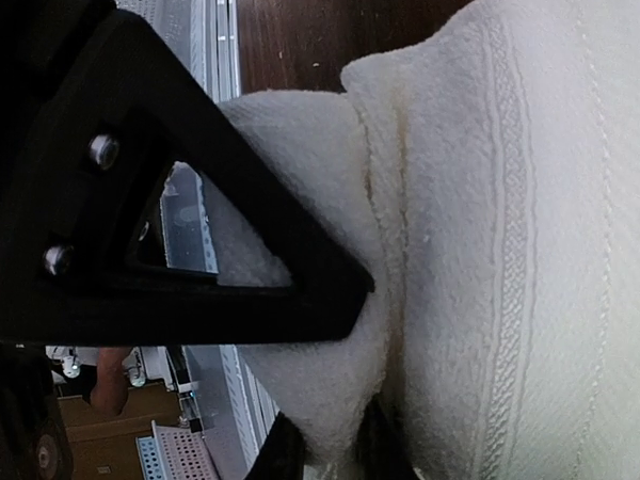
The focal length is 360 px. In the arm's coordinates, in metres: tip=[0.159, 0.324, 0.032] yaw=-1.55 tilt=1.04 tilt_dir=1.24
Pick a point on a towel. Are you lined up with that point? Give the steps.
Towel: pixel (483, 164)
Spot straight below the gripper: (373, 398)
Offset right in the image ≈ 0.030 m
Offset up in the image ≈ 0.067 m
Image right, in the arm's axes = (cos(yaw), sin(yaw)) = (cos(-1.55), sin(-1.55)) = (0.021, -1.000)
Image up, in the arm's axes = (-sin(yaw), cos(yaw)) = (1.000, 0.021)
Move = offset right * image right + offset up * image up = 0.030 * (0.021, -1.000) + 0.067 * (1.000, 0.021) = (0.068, -0.029) m
Goal = tip + move = (0.159, 0.324) + (0.068, -0.029) = (0.227, 0.295) m
Distance to move = sqrt(0.068^2 + (-0.029)^2) = 0.074 m
Lined up (within 0.02 m)? 0.074 >= 0.02, so no
